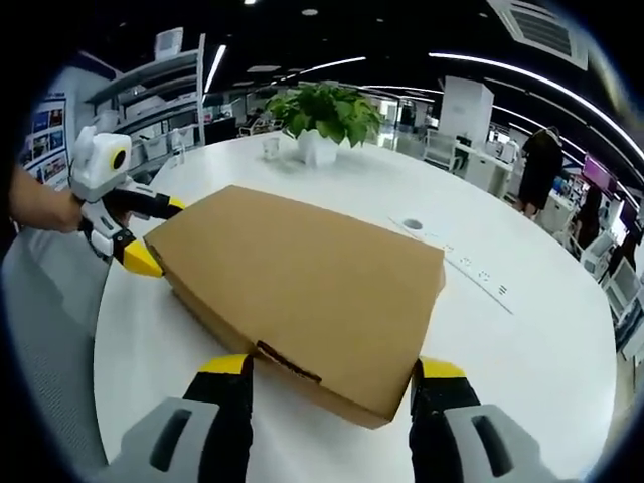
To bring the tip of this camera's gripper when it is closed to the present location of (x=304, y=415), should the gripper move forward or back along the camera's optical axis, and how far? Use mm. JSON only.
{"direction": "forward", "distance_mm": 19}

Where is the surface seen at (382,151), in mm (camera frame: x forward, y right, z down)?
(982, 270, -555)

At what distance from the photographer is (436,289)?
0.137 meters

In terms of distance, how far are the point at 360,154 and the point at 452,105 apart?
5011 millimetres

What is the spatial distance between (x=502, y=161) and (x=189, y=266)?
555.9cm

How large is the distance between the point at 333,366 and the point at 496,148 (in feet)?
18.770

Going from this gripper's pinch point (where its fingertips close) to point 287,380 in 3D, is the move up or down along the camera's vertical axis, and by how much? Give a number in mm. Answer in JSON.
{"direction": "down", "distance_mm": 19}

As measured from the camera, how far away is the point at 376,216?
1.359ft

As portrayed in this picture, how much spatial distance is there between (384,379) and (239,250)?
0.137 m

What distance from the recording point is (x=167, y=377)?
14.7 centimetres

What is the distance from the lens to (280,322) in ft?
0.370

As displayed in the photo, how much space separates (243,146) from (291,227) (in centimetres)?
116.7

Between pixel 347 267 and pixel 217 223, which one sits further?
pixel 217 223

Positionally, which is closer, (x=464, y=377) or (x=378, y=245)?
(x=464, y=377)

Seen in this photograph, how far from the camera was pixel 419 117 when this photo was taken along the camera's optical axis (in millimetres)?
4665

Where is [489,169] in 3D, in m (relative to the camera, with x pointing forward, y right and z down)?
(2.056, 2.098, -1.178)

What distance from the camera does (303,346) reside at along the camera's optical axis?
10.2cm

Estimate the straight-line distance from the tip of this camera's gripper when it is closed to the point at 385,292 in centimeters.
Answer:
4.2

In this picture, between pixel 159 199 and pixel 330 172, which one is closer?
pixel 159 199

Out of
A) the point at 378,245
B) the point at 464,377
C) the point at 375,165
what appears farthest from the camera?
the point at 375,165

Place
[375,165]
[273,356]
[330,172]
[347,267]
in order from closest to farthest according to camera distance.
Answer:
[273,356]
[347,267]
[330,172]
[375,165]

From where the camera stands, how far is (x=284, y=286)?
13.3cm

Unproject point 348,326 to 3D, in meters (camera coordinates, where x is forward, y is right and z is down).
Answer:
(0.113, 0.010, 0.037)

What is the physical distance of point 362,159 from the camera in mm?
795

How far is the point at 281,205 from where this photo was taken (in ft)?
0.706

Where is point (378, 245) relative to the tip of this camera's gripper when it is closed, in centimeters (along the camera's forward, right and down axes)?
(4.2, 2.8, -6.6)

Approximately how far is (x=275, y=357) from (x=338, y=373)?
3.3 cm
